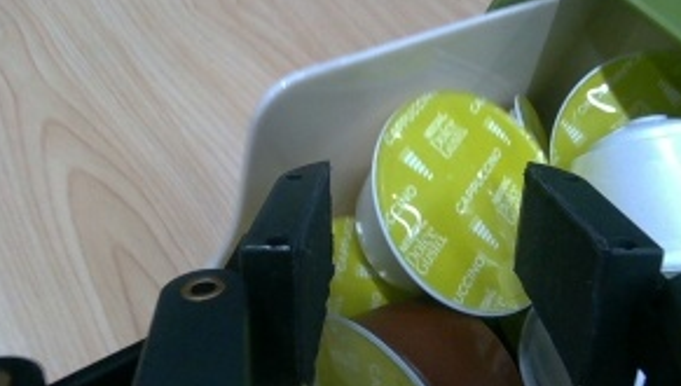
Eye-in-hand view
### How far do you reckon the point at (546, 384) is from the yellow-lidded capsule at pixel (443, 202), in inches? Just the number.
1.6

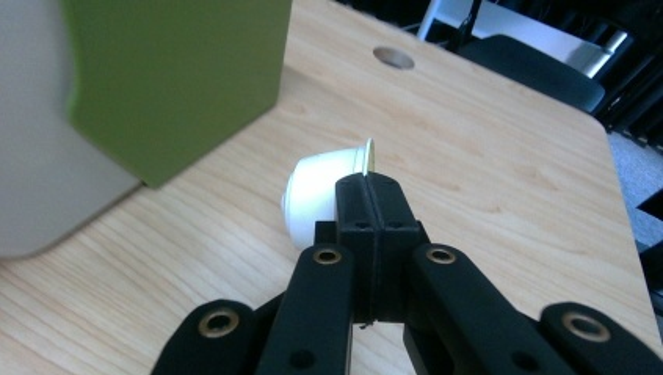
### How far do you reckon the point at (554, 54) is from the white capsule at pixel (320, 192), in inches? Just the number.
68.9

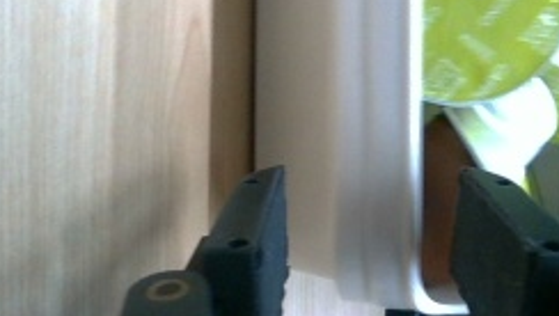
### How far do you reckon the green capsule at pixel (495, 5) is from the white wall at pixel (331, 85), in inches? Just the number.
1.5

